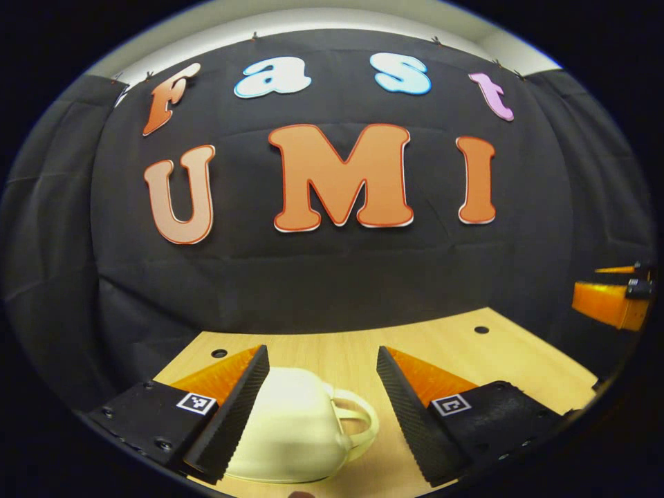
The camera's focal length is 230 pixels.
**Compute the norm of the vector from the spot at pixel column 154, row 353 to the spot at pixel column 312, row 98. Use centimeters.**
115.6 cm

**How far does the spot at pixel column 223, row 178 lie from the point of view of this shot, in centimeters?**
54.7 cm

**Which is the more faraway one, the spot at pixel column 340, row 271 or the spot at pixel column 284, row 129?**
the spot at pixel column 340, row 271

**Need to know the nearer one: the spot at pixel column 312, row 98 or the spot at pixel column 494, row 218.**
the spot at pixel column 312, row 98

